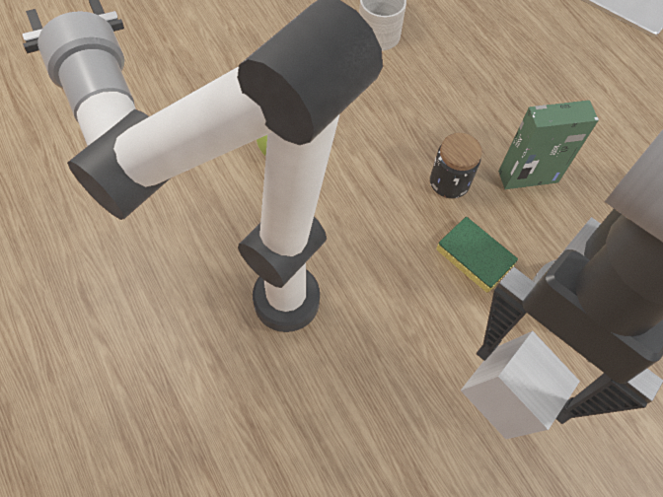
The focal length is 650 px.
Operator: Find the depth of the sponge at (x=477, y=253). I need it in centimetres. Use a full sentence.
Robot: The sponge at (x=477, y=253) sits 98.2 cm from the camera.
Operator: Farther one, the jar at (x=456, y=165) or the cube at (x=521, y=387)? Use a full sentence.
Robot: Out of the jar at (x=456, y=165) and the cube at (x=521, y=387), the one further from the camera is the jar.
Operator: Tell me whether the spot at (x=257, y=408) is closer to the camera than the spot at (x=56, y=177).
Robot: Yes
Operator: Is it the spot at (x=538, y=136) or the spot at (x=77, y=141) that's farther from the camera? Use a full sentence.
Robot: Depth comparison of the spot at (x=538, y=136) and the spot at (x=77, y=141): the farther is the spot at (x=77, y=141).
